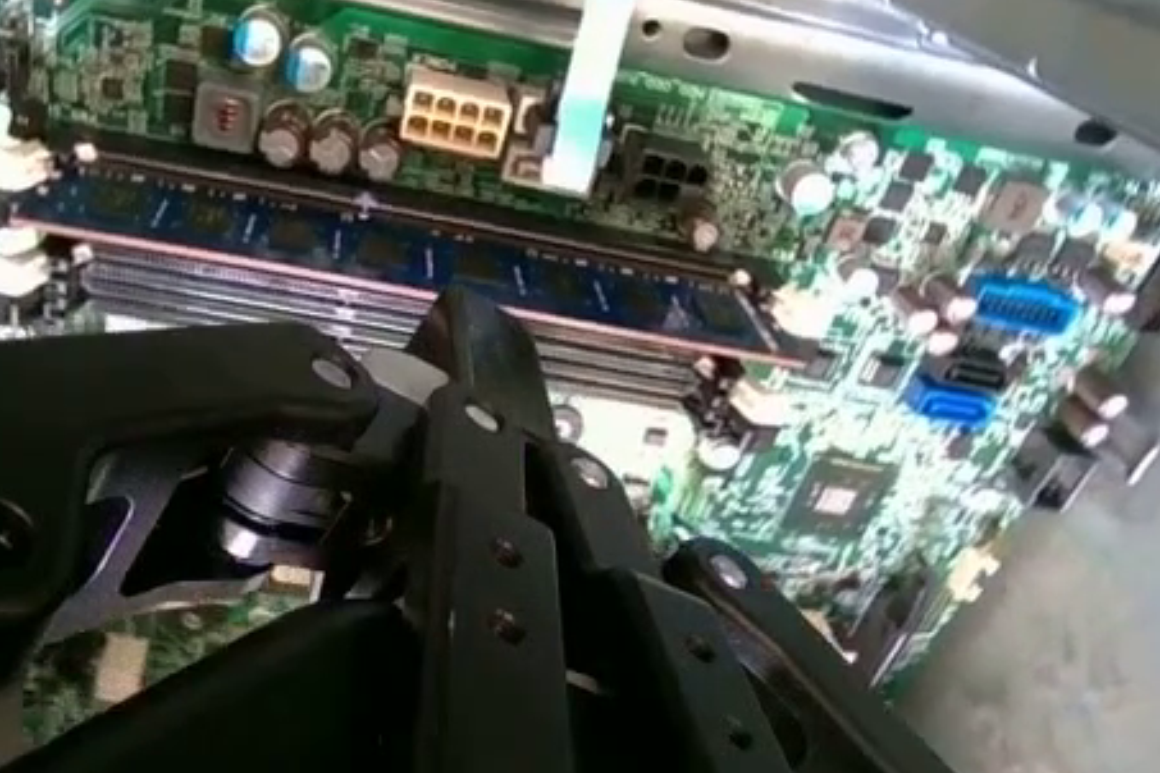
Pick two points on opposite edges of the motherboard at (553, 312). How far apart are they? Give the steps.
True size ≈ 23.3 cm
Opposite edges: (38, 184), (1149, 461)
Size in the image = √((1149 − 38)² + (461 − 184)²) = 1145 px
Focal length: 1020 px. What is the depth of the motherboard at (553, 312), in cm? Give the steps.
Distance from the camera = focal length × true size ÷ size in the image = 1020 × 23.3 ÷ 1145 = 20.8 cm
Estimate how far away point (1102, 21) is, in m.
0.118
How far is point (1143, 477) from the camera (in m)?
0.219
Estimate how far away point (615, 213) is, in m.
0.201
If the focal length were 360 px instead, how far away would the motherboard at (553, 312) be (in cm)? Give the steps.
Distance from the camera = focal length × true size ÷ size in the image = 360 × 23.3 ÷ 1145 = 7.3 cm
